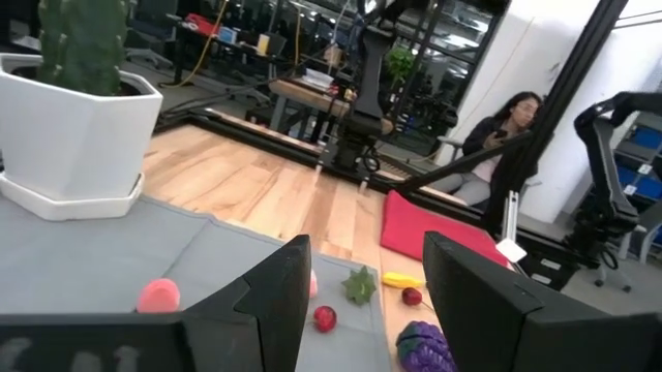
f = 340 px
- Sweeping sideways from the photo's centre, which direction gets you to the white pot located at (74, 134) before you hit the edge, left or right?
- left
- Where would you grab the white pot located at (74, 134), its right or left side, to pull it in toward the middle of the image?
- right
